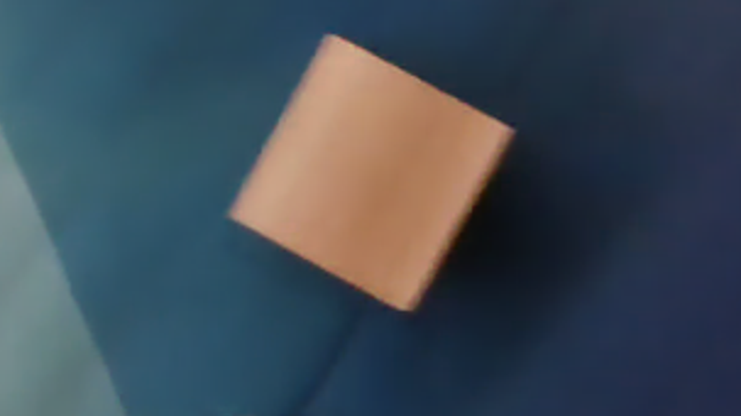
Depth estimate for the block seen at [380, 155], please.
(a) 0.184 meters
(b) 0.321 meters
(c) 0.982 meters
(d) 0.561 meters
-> b
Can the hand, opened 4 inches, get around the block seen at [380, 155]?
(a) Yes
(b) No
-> a
